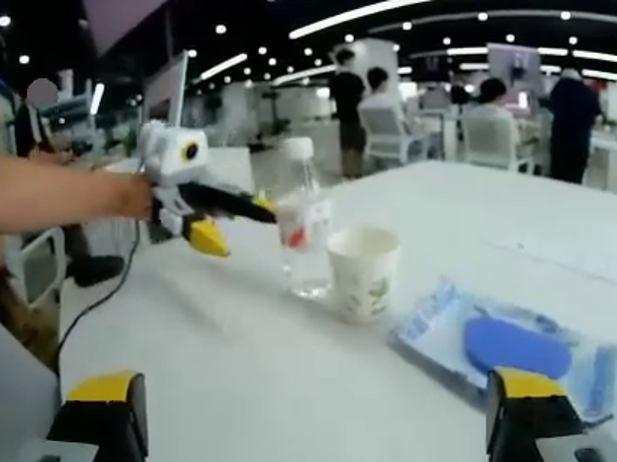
I need the actual distance from the bottle @ (306,237) to the flat blue pack @ (509,351), not the on-screen one.
[1] 22.8 cm [2] 39.3 cm
1
I need the actual distance from the spot at (321,146) to the spot at (252,53), not the on-screen one.
[1] 195.3 cm [2] 285.5 cm
1
I need the actual distance from the spot at (161,199) to the spot at (203,86), not the on-screen one.
[1] 497.4 cm [2] 271.2 cm
1
I need the actual distance from the spot at (507,402) to the spot at (146,372), not the on-screen one.
[1] 237.6 cm [2] 29.6 cm [3] 59.2 cm [4] 118.7 cm
2
How far away does the bottle @ (306,237) sit from the point where this was shot?
[1] 33.2 cm [2] 20.8 cm
1
i need the depth for the flat blue pack @ (509,351)
[1] 31.3 cm [2] 22.0 cm [3] 15.5 cm
2
Taking 20 cm as the threshold, is the spot at (507,402) beyond it from the camera?
[1] No [2] Yes
1
From the camera, how far is the spot at (203,86)?
[1] 451.5 cm [2] 661.2 cm [3] 1418.1 cm [4] 968.3 cm
1
